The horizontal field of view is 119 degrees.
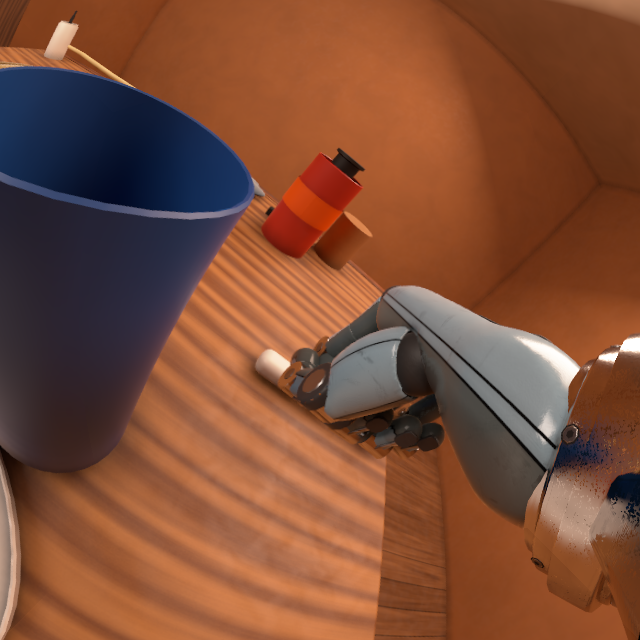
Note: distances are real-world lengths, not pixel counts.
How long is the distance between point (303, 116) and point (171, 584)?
9.205 feet

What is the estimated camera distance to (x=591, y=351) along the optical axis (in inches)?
52.41

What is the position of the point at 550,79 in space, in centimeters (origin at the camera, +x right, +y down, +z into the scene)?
(179.4, -187.2, 136.8)

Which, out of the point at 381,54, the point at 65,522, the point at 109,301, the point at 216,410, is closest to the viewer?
the point at 109,301

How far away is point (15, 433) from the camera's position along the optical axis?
103mm

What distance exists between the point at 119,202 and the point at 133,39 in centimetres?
366.6

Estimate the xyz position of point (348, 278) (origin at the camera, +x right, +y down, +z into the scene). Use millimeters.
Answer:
(79, -115, 845)

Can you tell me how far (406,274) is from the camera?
107.93 inches

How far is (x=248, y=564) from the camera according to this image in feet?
0.677

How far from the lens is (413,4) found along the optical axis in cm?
150.6

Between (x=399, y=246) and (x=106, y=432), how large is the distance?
2.714 meters

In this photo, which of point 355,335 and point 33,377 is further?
point 355,335

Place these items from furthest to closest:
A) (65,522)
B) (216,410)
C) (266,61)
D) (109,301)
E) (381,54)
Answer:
1. (266,61)
2. (381,54)
3. (216,410)
4. (65,522)
5. (109,301)

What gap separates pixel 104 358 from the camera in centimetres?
9.7

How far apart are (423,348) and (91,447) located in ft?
0.682

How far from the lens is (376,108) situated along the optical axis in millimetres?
2075

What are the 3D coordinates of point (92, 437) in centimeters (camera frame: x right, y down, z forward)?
(-13.9, 7.2, 14.2)

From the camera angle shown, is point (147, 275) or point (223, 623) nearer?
point (147, 275)

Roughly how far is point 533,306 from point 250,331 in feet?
7.885

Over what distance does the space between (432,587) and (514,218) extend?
284.4 cm

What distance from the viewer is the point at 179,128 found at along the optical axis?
0.489 feet

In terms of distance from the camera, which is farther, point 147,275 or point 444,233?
point 444,233

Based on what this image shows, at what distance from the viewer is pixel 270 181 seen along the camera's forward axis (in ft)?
8.278
